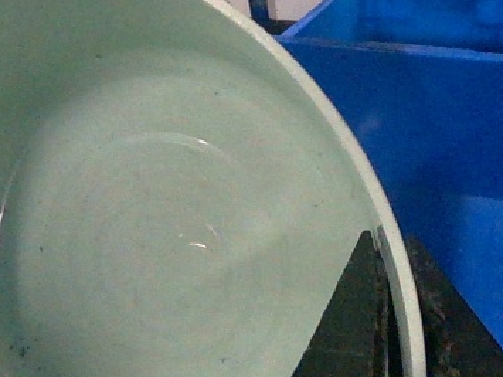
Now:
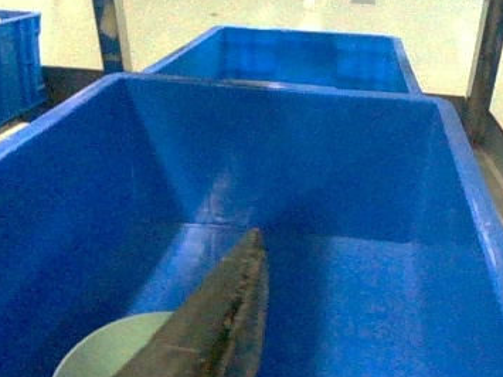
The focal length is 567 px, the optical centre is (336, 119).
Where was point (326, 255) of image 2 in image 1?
[462, 213]
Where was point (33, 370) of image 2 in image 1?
hidden
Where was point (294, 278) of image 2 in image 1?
[428, 235]
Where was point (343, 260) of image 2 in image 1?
[479, 219]
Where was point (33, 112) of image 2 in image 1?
hidden
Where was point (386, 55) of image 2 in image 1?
out of view
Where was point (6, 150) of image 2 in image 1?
hidden
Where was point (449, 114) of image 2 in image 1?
out of view
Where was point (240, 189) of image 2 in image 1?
[378, 145]
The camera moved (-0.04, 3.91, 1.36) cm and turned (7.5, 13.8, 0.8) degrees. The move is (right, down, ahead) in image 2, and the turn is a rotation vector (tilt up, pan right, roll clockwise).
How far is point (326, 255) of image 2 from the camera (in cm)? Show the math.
Match in image 1: (462, 213)
Lens distortion: small
Without the rotation = (462, 213) rotated by (-7.5, -13.8, -0.8) degrees = (327, 288)
Parallax in y = 288 − 255 = 33 px
Pixels from centre = 288 − 119 = 169 px
Depth = (focal length × move down − pixels from centre × move ahead) ÷ parallax = (567 × 3.91 − 169 × 1.36) ÷ 33 = (2216.97 − 229.84) ÷ 33 = 1987.13 ÷ 33 = 60.2 cm
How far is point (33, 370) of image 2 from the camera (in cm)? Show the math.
Match in image 1: hidden, so can't triangulate
Depth by eye ≈ 42.7 cm
